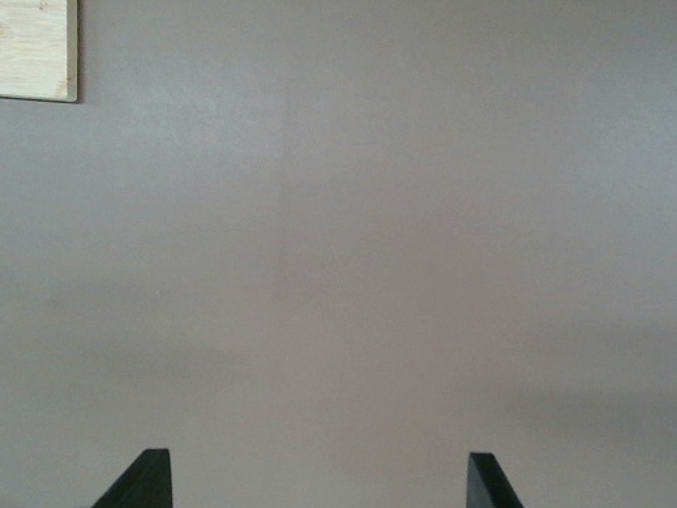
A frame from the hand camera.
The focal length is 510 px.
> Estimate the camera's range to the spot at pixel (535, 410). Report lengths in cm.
Roughly 53.0 cm.
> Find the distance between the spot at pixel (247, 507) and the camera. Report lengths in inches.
Approximately 23.6 in.
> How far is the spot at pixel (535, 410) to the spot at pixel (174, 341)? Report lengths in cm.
Roughly 41.4 cm.
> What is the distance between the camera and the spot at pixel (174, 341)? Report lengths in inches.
That's 23.2 in.
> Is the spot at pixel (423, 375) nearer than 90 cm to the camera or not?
yep
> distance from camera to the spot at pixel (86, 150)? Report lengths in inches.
22.8 in.
